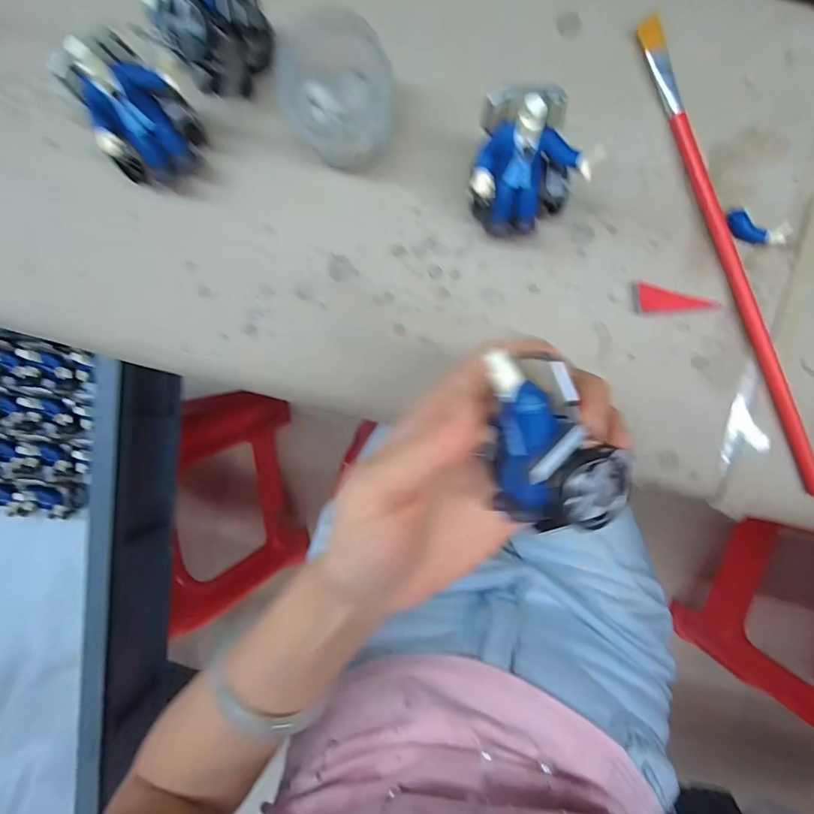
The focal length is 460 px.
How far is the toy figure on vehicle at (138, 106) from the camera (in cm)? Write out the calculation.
Opposite edges: (69, 35), (172, 180)
Physical size ≈ 8.9 cm
Size in pixels = √((172 - 69)² + (180 - 35)²) = 178 px
Distance from the camera = focal length × physical size / size in pixels = 460 × 8.9 / 178 = 23.0 cm
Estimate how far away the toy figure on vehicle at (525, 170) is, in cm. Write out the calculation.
Opposite edges: (474, 216), (564, 137)
Physical size ≈ 5.6 cm
Size in pixels = √((564 - 474)² + (216 - 137)²) = 120 px
Distance from the camera = focal length × physical size / size in pixels = 460 × 5.6 / 120 = 21.5 cm
